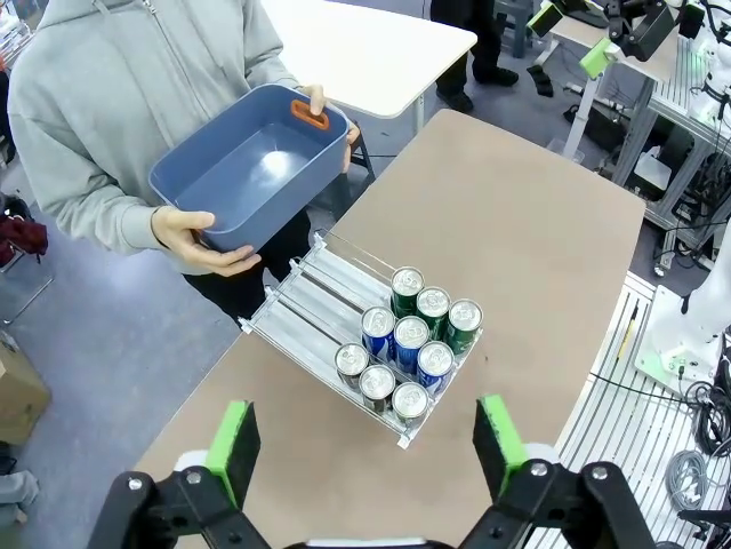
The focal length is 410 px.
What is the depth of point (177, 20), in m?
0.485
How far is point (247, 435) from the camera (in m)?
0.131
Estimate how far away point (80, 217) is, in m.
0.541
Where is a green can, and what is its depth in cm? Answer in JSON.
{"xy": [465, 313], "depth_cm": 59.9}
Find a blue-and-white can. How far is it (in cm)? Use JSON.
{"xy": [377, 320], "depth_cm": 60.7}
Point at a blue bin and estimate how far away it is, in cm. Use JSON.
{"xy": [265, 157], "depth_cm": 67.7}
